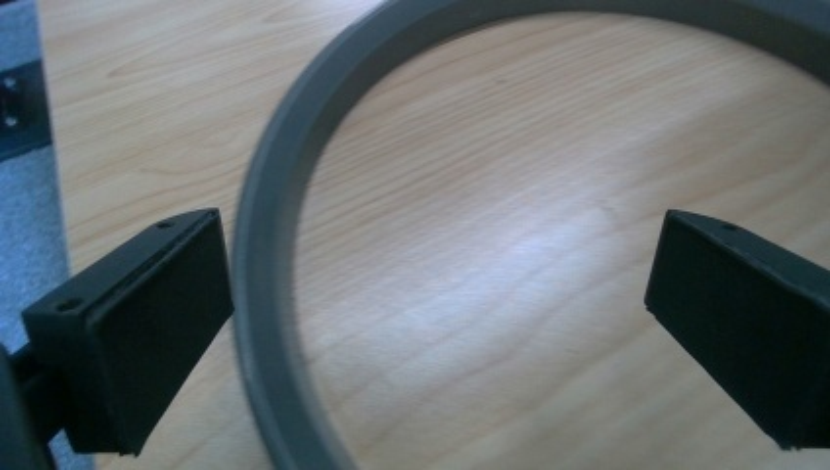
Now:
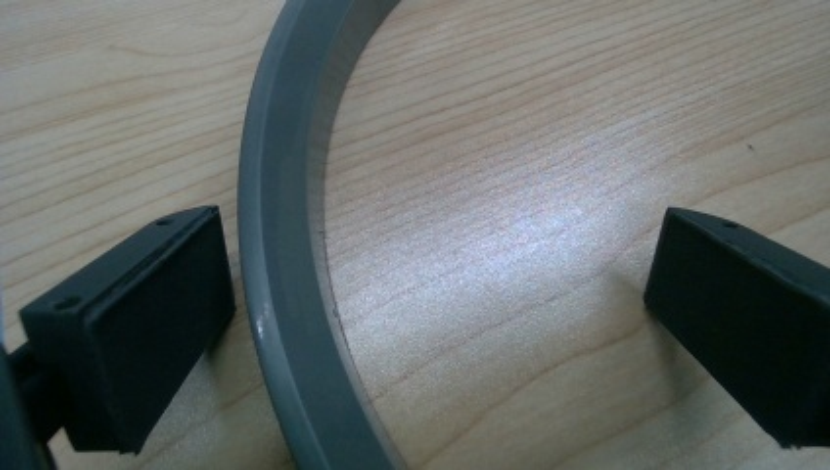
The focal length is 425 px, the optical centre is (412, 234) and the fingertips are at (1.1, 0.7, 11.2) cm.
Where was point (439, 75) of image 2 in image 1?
[376, 170]
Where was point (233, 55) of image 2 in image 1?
[229, 168]
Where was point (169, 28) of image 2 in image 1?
[183, 151]
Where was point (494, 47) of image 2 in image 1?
[417, 145]
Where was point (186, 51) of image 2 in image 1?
[196, 168]
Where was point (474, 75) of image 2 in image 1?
[402, 168]
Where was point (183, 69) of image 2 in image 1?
[193, 182]
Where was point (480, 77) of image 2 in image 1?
[406, 169]
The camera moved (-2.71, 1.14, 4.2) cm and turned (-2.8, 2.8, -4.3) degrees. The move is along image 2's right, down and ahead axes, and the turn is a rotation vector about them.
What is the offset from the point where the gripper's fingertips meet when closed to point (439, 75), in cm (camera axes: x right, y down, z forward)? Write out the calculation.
In image 1: (376, 170)
Lens distortion: small
With the camera's turn undone = (376, 170) rotated by (2.8, -2.8, 4.3) degrees = (360, 145)
Disparity in x = 360 - 439 = -79 px
Pixels from centre = 360 - 412 = -52 px
Depth = (focal length * move right - pixels from centre * move ahead) / disparity = (425 * (-2.71) - (-52) * 4.2) / (-79) = (-1151.75 - (-218.4)) / (-79) = -933.35 / (-79) = 11.8 cm
Right of the camera = (x - centre x) * depth / focal length = (439 - 412) * 11.8 / 425 = 0.7 cm
Down from the camera = (y - centre y) * depth / focal length = (75 - 234) * 11.8 / 425 = -4.4 cm
Offset = (right, down, depth) - fingertips = (0.7, -4.4, 11.8) - (1.1, 0.7, 11.2) = (-0.4, -5.1, 0.6) cm
Between the fingers? no
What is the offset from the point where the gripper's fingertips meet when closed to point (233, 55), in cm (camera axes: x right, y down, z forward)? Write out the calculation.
In image 1: (229, 168)
Lens distortion: small
With the camera's turn undone = (229, 168) rotated by (2.8, -2.8, 4.3) degrees = (208, 130)
Disparity in y = 130 - 55 = 75 px
Pixels from centre = 130 - 234 = -104 px
Depth = (focal length * move down - pixels from centre * move ahead) / disparity = (425 * 1.14 - (-104) * 4.2) / 75 = (484.5 - (-436.8)) / 75 = 921.3 / 75 = 12.3 cm
Right of the camera = (x - centre x) * depth / focal length = (233 - 412) * 12.3 / 425 = -5.2 cm
Down from the camera = (y - centre y) * depth / focal length = (55 - 234) * 12.3 / 425 = -5.2 cm
Offset = (right, down, depth) - fingertips = (-5.2, -5.2, 12.3) - (1.1, 0.7, 11.2) = (-6.3, -5.9, 1.1) cm
Between the fingers? no
